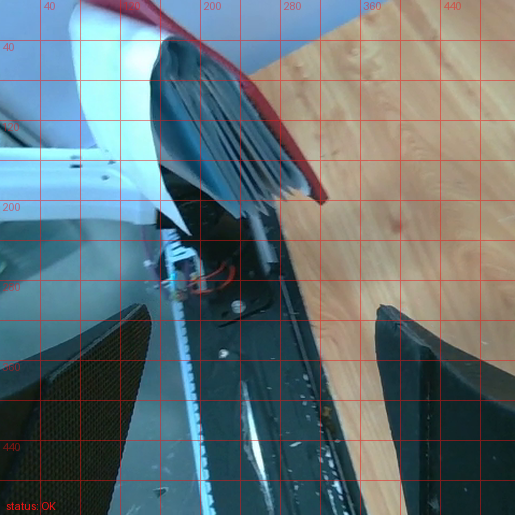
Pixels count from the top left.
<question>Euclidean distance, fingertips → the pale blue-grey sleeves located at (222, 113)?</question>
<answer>64mm away.</answer>
